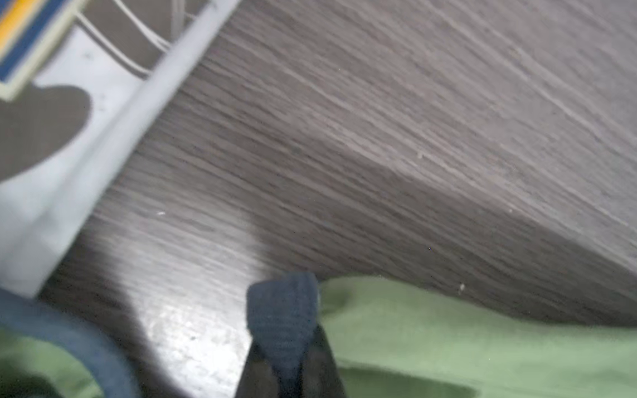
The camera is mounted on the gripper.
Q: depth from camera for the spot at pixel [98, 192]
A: approx. 9.7 cm
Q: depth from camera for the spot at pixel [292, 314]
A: approx. 8.4 cm
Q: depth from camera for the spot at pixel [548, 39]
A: approx. 14.0 cm
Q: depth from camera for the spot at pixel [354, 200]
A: approx. 13.5 cm
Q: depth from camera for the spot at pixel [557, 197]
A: approx. 16.1 cm
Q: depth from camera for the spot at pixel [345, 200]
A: approx. 13.4 cm
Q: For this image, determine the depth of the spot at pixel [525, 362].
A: approx. 15.8 cm
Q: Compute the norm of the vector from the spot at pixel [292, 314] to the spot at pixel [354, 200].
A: approx. 5.8 cm
